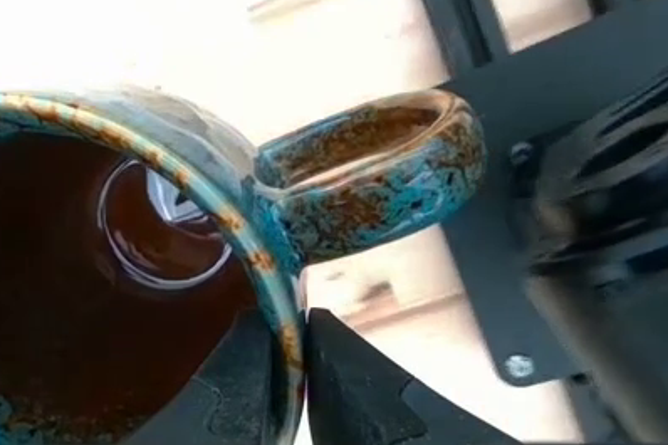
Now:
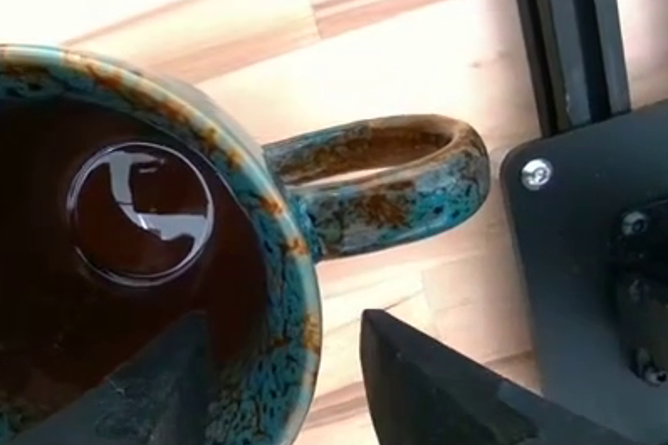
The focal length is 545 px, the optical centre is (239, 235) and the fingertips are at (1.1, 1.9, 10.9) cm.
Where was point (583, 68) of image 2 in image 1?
[459, 26]
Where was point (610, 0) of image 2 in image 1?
out of view
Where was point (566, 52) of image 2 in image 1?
[443, 16]
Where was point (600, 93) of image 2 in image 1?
[478, 43]
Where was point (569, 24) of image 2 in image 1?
out of view
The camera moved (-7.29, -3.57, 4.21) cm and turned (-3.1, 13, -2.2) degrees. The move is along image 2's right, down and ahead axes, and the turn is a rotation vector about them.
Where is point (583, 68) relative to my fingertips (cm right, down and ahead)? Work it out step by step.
Same point in image 1: (459, 26)
Lens distortion: small
With the camera's turn undone = (459, 26) rotated by (3.1, -13, 2.2) degrees = (336, 12)
Shift in x = 336 - 583 = -247 px
Pixels from centre = 336 - 239 = 97 px
Depth = (focal length · move right - pixels from centre · move ahead) / shift = (545 · (-7.29) - 97 · 4.21) / (-247) = (-3973.05 - 408.37) / (-247) = -4381.42 / (-247) = 17.7 cm
Right of the camera = (x - centre x) · depth / focal length = (583 - 239) · 17.7 / 545 = 11.2 cm
Down from the camera = (y - centre y) · depth / focal length = (68 - 235) · 17.7 / 545 = -5.4 cm
Offset = (right, down, depth) - fingertips = (11.2, -5.4, 17.7) - (1.1, 1.9, 10.9) = (10.1, -7.3, 6.8) cm
Between the fingers? no
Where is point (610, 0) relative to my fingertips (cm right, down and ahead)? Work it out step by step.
Same point in image 1: out of view, so can't triangulate
Depth ≈ 17.4 cm
Right of the camera ≈ 12.0 cm
Down from the camera ≈ -7.6 cm
Offset = (right, down, depth) - fingertips = (12.0, -7.6, 17.4) - (1.1, 1.9, 10.9) = (10.9, -9.5, 6.5) cm
Between the fingers? no
